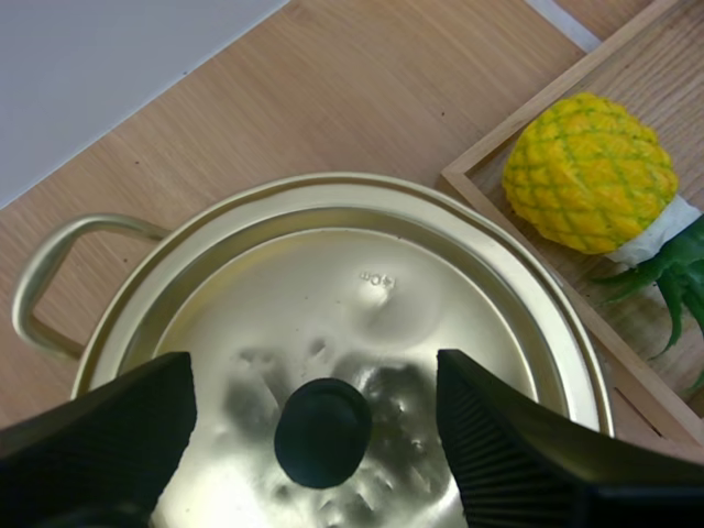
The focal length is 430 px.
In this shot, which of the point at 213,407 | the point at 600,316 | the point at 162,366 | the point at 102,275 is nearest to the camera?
the point at 162,366

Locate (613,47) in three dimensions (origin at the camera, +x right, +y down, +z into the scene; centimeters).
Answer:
(13.1, -10.8, 21.8)

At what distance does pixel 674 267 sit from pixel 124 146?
0.901 feet

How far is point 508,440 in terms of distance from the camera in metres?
0.069

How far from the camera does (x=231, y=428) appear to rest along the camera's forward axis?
0.136m

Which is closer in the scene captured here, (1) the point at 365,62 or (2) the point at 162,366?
(2) the point at 162,366

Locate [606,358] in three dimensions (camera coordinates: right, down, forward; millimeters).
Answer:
(111, 45, 191)

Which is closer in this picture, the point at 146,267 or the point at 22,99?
the point at 146,267

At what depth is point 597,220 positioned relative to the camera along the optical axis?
0.165 m

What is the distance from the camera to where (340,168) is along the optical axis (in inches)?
9.22

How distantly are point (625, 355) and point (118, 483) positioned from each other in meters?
0.191

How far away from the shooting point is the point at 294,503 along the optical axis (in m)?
0.129

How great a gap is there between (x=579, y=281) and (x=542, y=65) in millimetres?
127

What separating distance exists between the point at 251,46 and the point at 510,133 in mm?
159

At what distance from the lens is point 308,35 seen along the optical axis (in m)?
0.254

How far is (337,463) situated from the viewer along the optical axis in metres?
0.116

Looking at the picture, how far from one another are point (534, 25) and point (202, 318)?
245 mm

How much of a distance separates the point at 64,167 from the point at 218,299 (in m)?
0.162

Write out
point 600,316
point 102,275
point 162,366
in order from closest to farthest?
1. point 162,366
2. point 600,316
3. point 102,275

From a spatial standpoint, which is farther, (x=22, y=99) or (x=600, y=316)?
(x=22, y=99)

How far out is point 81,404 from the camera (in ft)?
0.261

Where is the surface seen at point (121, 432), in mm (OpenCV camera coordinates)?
(-46, 34, 82)

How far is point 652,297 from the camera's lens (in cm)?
20.4
